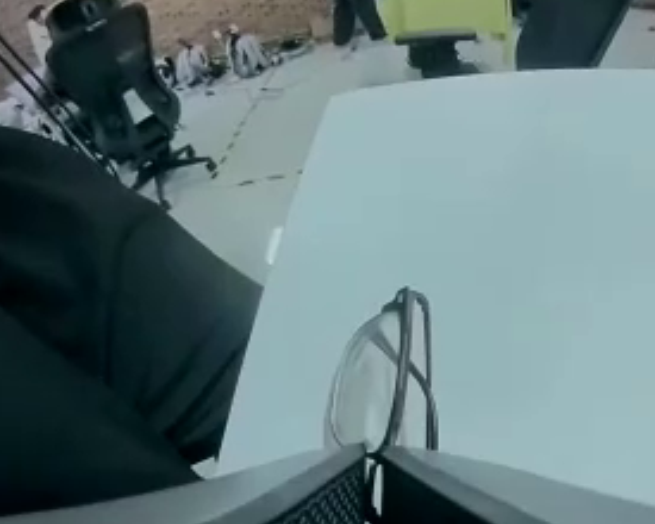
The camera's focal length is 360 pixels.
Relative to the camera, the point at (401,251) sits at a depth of 21.3 cm.
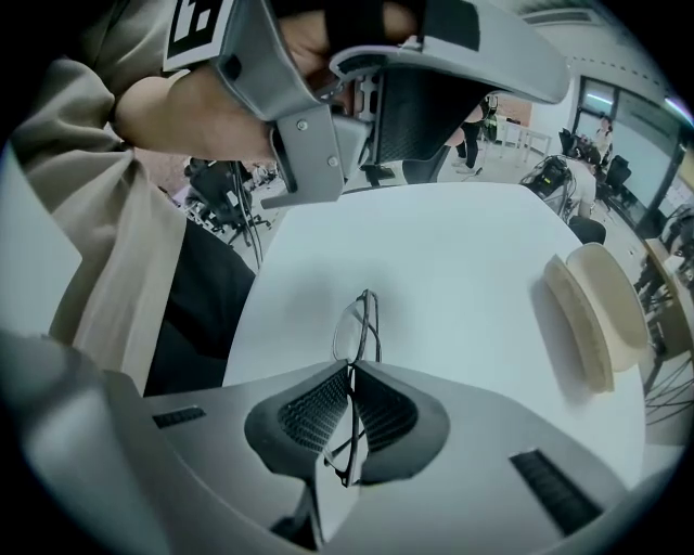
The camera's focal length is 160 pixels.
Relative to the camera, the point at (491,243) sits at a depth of 19.5 cm.
